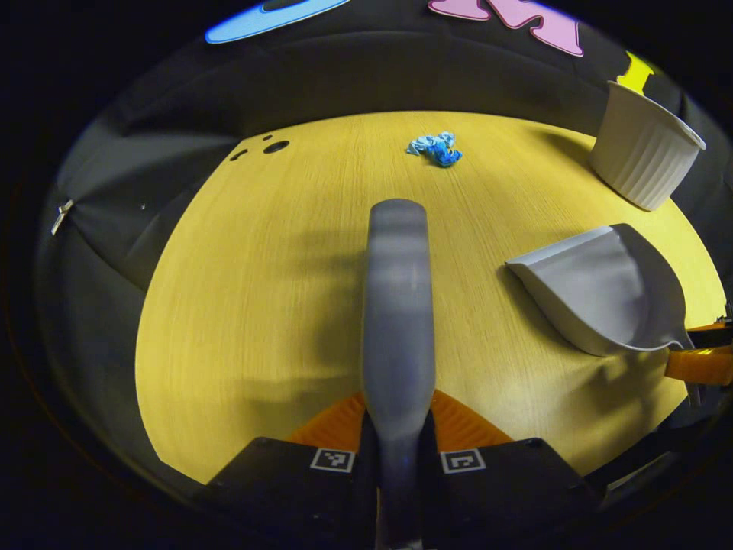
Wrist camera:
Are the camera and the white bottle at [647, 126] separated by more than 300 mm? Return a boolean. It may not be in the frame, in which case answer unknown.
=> unknown
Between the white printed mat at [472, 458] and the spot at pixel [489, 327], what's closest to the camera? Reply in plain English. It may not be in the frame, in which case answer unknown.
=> unknown
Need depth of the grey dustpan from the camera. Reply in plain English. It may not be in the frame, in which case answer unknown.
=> It's about 141 mm away.
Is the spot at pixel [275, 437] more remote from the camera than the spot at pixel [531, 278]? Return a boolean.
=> False
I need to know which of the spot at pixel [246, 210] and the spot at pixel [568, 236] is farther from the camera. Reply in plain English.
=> the spot at pixel [246, 210]
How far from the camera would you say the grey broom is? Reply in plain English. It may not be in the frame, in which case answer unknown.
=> Looks like 115 mm.
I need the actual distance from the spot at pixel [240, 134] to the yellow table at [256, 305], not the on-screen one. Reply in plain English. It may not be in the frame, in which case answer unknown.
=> It comes to 550 mm.
